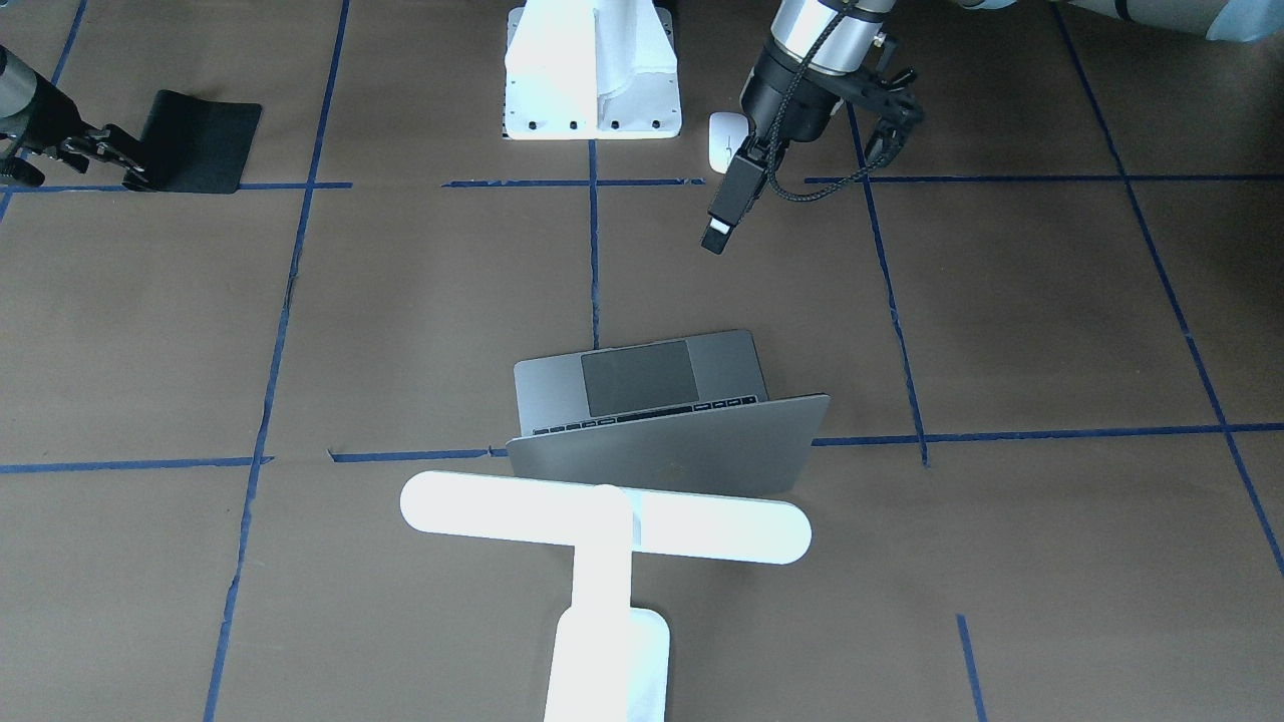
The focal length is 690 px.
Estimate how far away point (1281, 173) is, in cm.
107.0
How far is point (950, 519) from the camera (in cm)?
81.6
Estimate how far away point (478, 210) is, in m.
0.970
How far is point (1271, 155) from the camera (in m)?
1.076
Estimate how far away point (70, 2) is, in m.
1.085
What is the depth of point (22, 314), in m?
0.878
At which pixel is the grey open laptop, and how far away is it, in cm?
(700, 419), 64.1 cm
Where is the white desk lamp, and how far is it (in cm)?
(610, 664), 41.7 cm
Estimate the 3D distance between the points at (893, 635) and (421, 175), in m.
0.851
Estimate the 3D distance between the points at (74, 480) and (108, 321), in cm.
21.0
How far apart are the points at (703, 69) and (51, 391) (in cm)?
98.4
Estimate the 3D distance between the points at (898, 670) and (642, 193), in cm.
68.9
